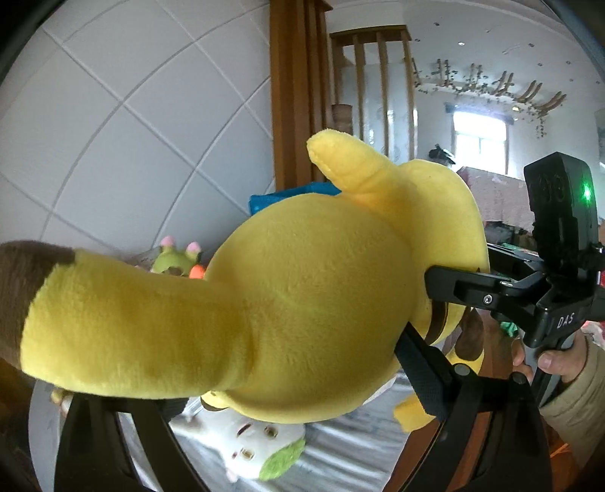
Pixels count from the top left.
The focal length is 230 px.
Question: Guess how far the tiled wall at (132, 133) is from the lens.
Answer: 0.564 m

Question: Is it more than 0.6 m from the camera to pixel (184, 245)? True or false?
Answer: true

Question: Between pixel (204, 155) and pixel (295, 144), what's closest to the camera?
Answer: pixel (204, 155)

Question: distance from camera to pixel (406, 112)?
Answer: 1.430 m

Question: Estimate depth: pixel (425, 82).
Answer: 2.507 m

